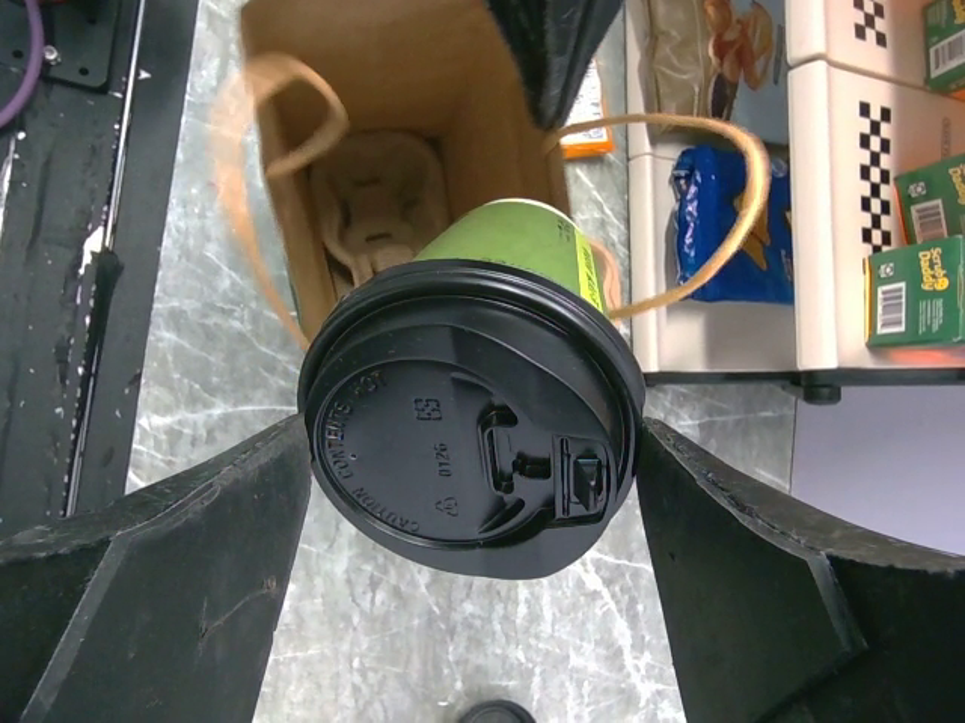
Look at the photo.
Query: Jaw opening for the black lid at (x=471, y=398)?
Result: 8.0 cm
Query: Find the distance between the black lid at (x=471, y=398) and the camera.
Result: 13.2 cm
